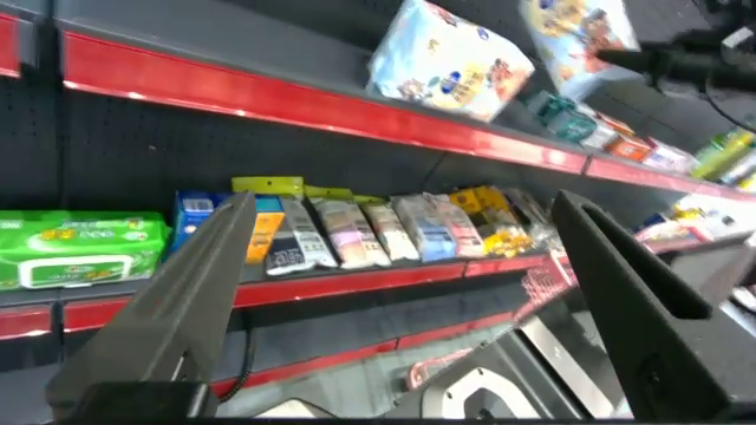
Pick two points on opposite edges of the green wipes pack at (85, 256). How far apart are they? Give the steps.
Actual size ≈ 11.1 cm
Edges: (85, 211), (85, 285)
Size in the image = 285 - 211 = 74 px
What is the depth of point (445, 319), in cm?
150.4
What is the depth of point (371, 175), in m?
1.008
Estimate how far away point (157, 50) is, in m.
0.313
